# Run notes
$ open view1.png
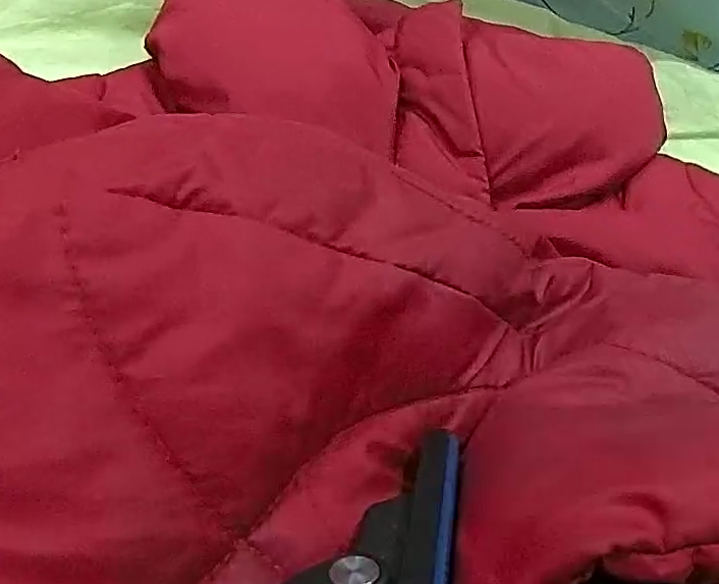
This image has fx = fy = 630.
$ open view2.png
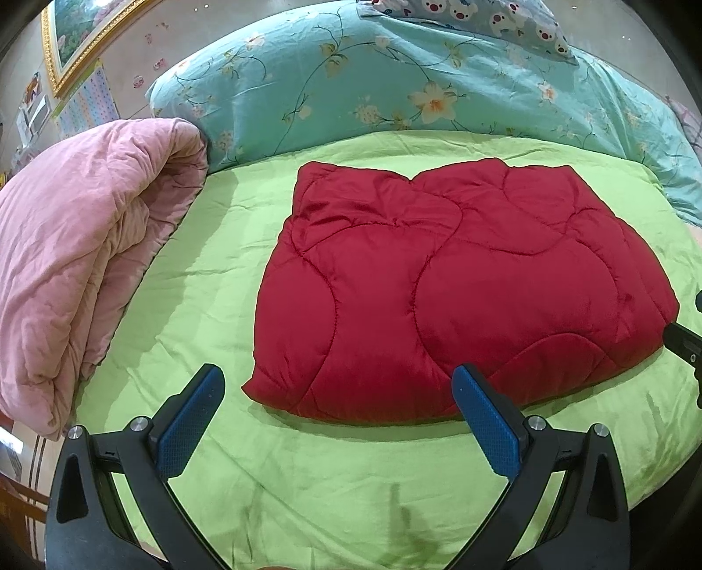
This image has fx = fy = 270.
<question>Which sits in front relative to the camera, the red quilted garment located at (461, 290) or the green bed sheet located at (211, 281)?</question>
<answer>the red quilted garment</answer>
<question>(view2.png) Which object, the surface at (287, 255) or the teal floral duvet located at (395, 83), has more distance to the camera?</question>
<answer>the teal floral duvet located at (395, 83)</answer>
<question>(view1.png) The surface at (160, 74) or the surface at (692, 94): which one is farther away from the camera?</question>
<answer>the surface at (692, 94)</answer>
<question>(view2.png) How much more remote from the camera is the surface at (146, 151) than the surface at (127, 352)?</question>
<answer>5.9 cm</answer>
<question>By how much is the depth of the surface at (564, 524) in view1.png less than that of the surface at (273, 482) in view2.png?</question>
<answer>11.7 cm</answer>
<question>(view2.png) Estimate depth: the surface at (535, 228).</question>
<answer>20.6 cm</answer>
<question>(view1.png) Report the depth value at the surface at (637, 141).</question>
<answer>27.5 cm</answer>
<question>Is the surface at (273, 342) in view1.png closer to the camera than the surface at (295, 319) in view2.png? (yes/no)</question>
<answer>yes</answer>
